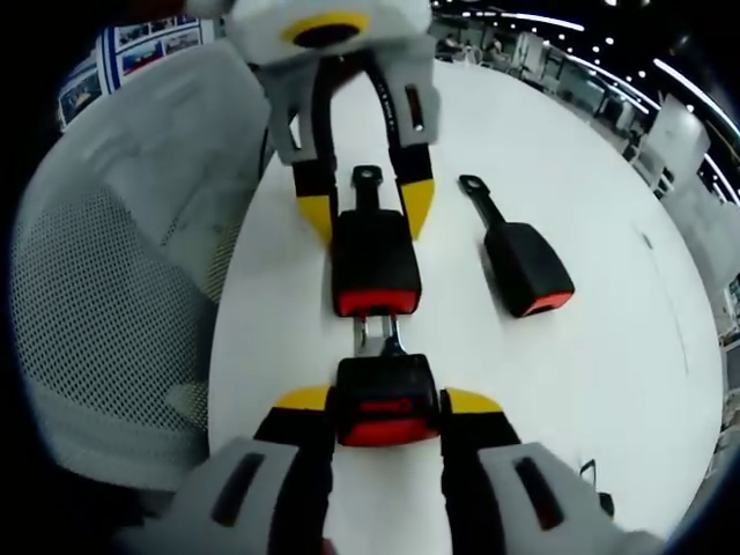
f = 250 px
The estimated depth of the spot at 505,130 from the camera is 12.8 inches.
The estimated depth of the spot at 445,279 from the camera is 6.5 inches.
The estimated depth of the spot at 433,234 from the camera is 7.3 inches.
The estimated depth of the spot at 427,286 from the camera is 6.4 inches.
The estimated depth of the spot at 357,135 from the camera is 10.5 inches.
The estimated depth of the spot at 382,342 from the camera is 5.3 inches.
